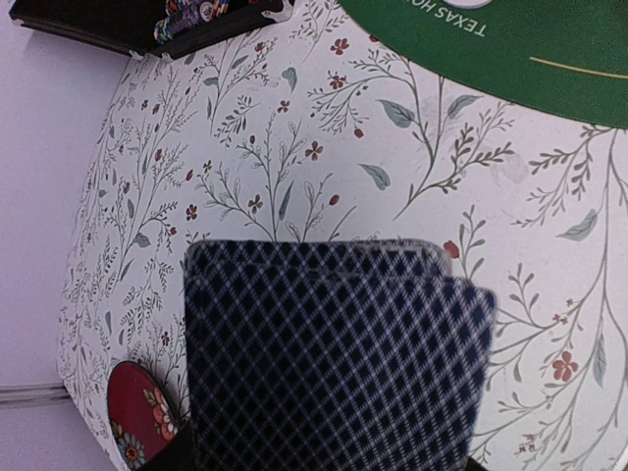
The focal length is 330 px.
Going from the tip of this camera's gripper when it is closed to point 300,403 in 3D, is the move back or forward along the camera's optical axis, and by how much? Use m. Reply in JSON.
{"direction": "back", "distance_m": 0.042}

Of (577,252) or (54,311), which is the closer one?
(577,252)

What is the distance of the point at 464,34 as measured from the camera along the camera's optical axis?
187mm

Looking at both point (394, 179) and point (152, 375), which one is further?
point (152, 375)

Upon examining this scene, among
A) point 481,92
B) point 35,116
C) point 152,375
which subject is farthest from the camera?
point 35,116

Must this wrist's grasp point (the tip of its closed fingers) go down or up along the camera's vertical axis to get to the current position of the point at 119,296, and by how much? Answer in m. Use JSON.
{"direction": "down", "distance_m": 0.028}

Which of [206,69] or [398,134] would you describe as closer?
[398,134]

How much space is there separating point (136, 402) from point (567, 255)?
0.410 m

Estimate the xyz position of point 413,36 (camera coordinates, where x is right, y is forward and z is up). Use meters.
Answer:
(0.074, 0.207, 0.141)

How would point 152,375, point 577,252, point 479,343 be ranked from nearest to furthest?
point 479,343
point 577,252
point 152,375

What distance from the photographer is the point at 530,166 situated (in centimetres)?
16.1

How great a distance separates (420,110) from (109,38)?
382mm

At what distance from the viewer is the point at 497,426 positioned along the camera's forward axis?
5.82 inches

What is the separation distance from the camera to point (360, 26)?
23.3 centimetres

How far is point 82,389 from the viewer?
1.324 ft

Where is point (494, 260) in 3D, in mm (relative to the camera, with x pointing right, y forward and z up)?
(102, 167, -16)

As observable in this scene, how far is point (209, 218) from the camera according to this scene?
0.935ft

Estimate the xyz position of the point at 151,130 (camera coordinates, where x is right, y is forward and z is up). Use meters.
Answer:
(-0.197, 0.368, 0.123)

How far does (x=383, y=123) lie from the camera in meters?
0.213

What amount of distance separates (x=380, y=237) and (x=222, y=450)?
0.166 m

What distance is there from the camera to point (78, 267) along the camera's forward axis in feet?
1.449

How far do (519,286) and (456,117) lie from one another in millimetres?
108

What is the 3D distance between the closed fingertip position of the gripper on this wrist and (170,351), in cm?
25.1

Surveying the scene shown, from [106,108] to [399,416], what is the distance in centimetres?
60.3

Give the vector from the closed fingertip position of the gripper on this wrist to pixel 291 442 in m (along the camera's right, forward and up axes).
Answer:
(-0.004, -0.042, 0.014)

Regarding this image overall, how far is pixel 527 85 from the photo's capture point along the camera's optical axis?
0.538ft

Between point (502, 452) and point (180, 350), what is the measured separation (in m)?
0.274
